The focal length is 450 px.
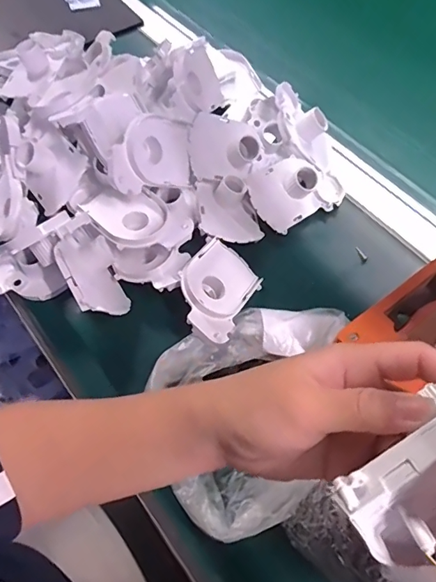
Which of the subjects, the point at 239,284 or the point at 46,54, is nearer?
the point at 239,284

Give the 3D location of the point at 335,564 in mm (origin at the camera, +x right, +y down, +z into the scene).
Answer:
(72, 166, 275)

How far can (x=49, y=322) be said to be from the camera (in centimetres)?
44.8

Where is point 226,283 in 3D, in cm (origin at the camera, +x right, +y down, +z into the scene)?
(0.8, -0.7, 42.4)

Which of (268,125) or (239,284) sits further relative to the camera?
(268,125)

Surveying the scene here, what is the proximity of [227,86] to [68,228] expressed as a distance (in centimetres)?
28.8

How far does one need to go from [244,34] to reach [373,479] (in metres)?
1.703

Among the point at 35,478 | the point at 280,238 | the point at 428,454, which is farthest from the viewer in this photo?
the point at 280,238

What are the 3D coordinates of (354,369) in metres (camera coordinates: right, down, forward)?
(0.064, 0.037, 0.214)

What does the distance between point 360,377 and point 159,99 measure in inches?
15.37

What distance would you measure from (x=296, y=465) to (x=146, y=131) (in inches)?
12.16

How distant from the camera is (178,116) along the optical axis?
43.8 cm

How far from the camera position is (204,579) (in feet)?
1.081

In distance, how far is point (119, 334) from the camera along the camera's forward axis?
429mm

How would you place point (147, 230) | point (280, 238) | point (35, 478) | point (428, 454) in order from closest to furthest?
point (428, 454)
point (35, 478)
point (147, 230)
point (280, 238)

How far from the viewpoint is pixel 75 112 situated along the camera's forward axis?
16.61 inches

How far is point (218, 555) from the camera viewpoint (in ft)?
1.096

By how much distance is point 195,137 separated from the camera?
0.455 m

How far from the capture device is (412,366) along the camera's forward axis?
21.4 centimetres

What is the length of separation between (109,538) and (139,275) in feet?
0.895

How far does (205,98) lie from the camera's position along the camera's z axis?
48.2cm

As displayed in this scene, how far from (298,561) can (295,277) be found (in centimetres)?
24.3
